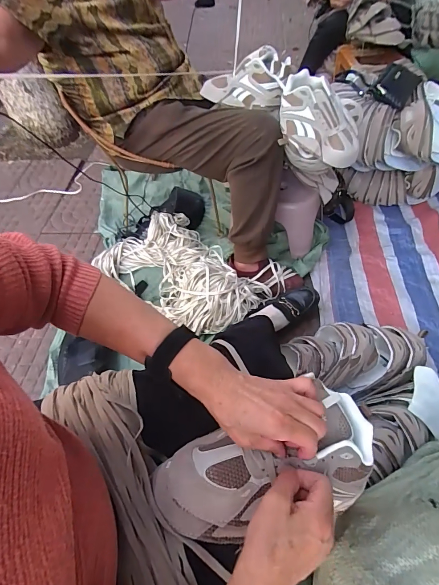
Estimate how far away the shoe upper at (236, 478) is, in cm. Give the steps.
Opposite edges: (174, 530), (366, 419)
Physical size ≈ 25.9 cm
Size in the image = sqrt((366 - 174)^2 + (530 - 419)^2) = 222 px
Focal length ≈ 320 px
Depth = focal length * physical size / size in the image = 320 * 25.9 / 222 = 37.3 cm
